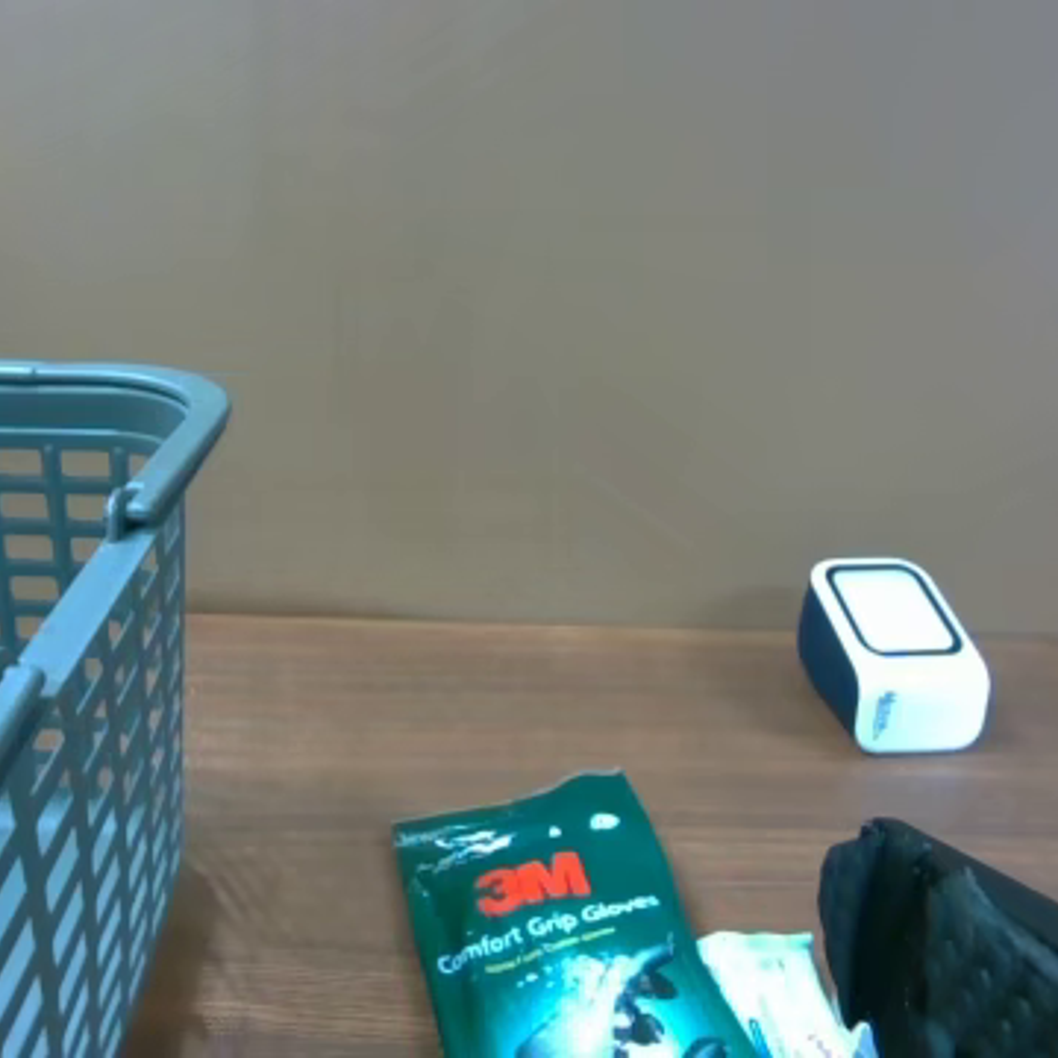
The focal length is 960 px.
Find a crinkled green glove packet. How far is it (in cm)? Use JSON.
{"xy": [562, 968], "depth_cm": 44.0}
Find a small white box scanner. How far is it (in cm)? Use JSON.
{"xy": [883, 645], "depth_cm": 63.1}
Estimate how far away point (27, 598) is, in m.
0.510
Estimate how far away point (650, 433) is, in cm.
71.3
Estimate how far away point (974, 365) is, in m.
0.674
